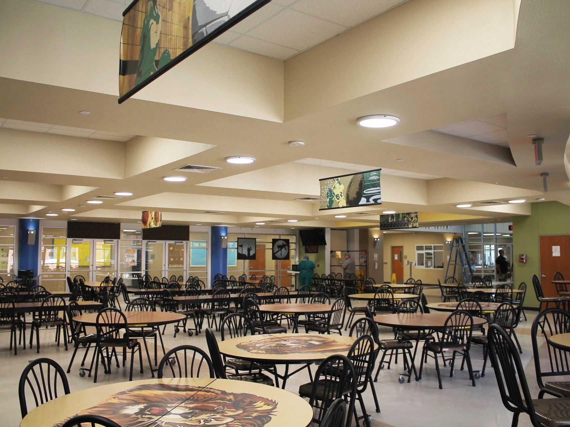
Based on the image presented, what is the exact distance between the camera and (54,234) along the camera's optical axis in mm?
16461

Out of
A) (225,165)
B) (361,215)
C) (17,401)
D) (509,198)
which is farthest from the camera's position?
(361,215)

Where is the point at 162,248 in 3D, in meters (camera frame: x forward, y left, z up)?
(18.31, 4.77, -1.35)

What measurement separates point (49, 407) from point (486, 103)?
3.39m

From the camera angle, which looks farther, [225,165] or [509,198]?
[509,198]

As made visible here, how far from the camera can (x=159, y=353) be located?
740 centimetres

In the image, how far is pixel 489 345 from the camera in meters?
3.18

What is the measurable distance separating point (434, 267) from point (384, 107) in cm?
1994

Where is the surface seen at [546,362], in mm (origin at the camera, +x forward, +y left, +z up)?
(6559, -3690, -2104)

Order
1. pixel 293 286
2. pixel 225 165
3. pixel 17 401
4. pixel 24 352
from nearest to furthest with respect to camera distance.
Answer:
pixel 17 401 < pixel 225 165 < pixel 24 352 < pixel 293 286

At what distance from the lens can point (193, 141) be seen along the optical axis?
4.73 meters

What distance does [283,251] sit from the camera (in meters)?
20.0

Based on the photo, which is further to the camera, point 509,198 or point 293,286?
point 293,286

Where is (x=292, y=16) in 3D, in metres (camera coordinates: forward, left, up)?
(3.10, -0.05, 1.30)

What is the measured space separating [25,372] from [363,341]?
2.43m

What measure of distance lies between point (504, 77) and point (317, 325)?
197 inches

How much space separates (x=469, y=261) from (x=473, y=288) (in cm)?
875

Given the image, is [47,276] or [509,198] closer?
[509,198]

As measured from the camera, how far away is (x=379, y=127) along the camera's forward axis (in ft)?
12.9

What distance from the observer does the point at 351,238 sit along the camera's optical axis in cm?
2076

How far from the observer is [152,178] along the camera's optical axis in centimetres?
697

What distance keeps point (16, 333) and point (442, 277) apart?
17.7m

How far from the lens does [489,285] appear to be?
13.2m
